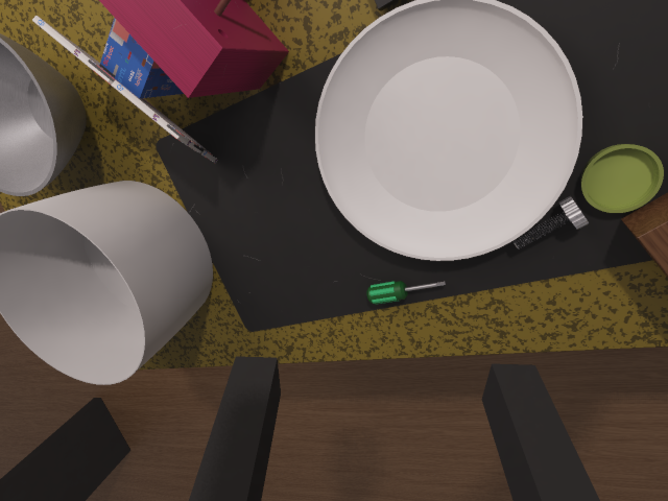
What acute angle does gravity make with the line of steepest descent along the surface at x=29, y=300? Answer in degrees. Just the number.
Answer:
1
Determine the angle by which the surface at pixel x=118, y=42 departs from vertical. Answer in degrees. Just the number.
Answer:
90
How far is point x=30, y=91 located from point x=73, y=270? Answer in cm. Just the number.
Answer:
23.5
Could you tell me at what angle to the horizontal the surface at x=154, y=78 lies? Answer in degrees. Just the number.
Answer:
90
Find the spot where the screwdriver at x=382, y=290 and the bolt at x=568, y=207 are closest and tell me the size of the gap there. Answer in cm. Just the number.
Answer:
7.9
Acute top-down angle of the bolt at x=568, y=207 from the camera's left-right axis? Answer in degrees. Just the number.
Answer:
41
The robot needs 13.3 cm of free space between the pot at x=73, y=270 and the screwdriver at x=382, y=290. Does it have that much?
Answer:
Yes
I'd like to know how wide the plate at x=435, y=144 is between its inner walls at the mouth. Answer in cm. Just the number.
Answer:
22.2
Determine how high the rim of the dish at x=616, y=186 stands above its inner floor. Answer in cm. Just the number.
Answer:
0.8
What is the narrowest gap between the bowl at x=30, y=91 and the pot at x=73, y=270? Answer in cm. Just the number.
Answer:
1.2
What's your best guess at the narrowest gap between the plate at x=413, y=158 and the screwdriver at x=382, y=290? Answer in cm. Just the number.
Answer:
3.6
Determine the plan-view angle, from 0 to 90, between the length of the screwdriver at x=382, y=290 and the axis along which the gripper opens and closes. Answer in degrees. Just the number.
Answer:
20
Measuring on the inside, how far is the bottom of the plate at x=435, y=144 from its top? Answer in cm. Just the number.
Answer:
2.4
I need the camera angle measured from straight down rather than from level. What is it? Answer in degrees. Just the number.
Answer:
30
